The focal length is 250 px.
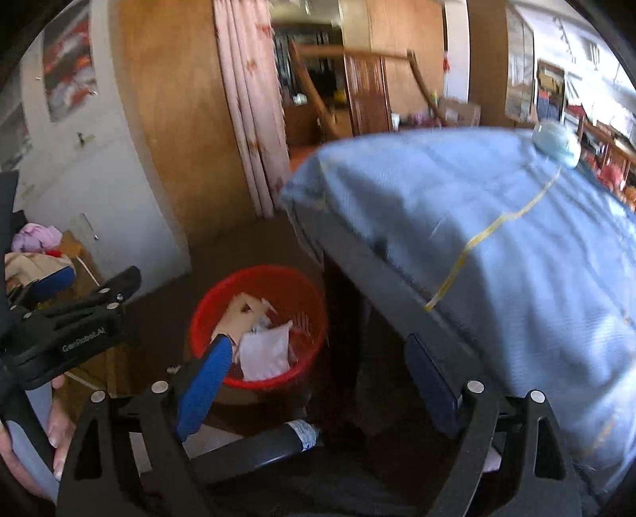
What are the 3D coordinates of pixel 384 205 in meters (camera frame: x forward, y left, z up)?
(0.176, -0.049, 0.049)

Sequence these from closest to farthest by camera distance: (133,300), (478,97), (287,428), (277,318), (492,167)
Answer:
1. (287,428)
2. (492,167)
3. (277,318)
4. (133,300)
5. (478,97)

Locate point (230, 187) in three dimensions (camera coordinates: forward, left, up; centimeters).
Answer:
(148.0, 59.1, 55.3)

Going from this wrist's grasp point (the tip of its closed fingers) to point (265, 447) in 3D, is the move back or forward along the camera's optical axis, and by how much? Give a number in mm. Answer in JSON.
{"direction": "forward", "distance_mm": 57}

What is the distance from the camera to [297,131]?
2946 millimetres

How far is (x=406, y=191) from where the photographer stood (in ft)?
0.554

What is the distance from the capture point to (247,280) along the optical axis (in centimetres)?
40.5

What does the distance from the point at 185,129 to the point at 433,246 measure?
150.1 cm

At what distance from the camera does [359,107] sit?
0.695 metres

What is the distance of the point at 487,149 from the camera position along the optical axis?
0.296 m

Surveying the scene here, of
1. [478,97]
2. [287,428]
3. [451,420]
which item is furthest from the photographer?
[478,97]

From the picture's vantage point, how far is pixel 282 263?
4.140ft

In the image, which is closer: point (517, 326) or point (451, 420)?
point (451, 420)

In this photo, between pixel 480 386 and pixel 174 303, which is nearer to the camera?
pixel 480 386

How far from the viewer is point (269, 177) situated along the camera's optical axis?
1.551 metres

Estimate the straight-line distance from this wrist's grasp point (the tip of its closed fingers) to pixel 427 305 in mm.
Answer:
71

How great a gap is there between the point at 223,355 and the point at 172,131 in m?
1.502

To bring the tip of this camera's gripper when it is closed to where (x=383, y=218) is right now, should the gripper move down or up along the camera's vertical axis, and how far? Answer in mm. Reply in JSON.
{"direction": "up", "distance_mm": 76}

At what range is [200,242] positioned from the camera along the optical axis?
157.7 cm

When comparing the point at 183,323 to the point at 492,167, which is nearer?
the point at 492,167

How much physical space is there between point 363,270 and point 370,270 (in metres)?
0.018

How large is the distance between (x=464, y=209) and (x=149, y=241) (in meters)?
1.293

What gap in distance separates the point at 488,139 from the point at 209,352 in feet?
1.738

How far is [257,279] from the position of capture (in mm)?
410

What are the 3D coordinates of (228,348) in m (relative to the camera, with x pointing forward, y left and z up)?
(0.104, 0.042, -0.036)

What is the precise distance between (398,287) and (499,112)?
8.333 ft

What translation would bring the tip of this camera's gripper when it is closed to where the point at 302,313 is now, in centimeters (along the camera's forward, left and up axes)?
(27.8, 3.1, -3.6)
